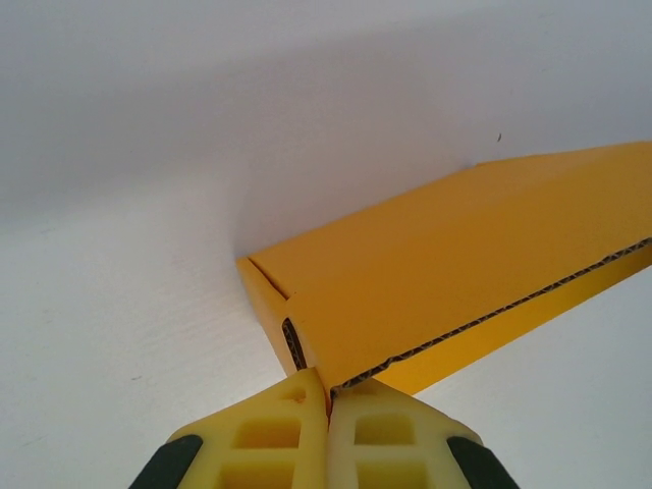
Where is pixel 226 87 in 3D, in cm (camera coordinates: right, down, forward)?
(-4.8, -7.9, 19.9)

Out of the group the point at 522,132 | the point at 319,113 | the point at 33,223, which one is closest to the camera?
the point at 33,223

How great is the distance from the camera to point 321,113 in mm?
214

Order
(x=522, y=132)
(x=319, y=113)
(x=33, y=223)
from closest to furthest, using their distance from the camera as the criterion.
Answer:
1. (x=33, y=223)
2. (x=319, y=113)
3. (x=522, y=132)

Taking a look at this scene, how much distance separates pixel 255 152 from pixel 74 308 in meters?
0.113

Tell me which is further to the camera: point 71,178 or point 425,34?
point 425,34

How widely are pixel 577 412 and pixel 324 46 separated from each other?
29.2 cm

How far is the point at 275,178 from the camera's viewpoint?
20.9 cm

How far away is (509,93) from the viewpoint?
24.9 centimetres

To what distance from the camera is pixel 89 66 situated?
0.181 m

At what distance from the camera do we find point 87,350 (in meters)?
0.186

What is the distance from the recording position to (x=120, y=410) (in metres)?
0.192

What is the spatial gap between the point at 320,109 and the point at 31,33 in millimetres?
135

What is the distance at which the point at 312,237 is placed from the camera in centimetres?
20.7

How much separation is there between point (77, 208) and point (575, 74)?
1.009 feet

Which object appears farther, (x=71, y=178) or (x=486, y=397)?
(x=486, y=397)

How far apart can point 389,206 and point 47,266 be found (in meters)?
0.170

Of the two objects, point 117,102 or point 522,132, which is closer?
point 117,102

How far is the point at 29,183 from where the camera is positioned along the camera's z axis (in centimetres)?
17.7

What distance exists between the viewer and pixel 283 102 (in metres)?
0.208

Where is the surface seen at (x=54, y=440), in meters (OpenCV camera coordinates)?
(-0.125, 0.091, 0.184)

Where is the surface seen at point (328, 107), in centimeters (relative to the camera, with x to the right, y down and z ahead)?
(0.3, -7.4, 21.5)

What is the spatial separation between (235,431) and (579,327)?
0.923 ft
